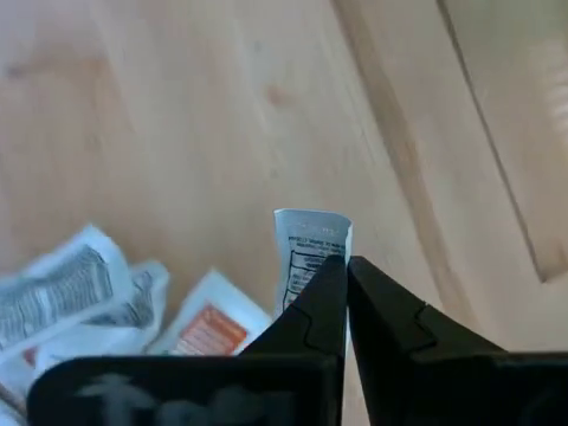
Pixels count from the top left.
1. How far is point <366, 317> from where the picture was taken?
8.0 cm
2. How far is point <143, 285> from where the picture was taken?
13.2 cm
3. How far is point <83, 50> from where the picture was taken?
14.4 cm
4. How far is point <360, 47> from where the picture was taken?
15.2 cm
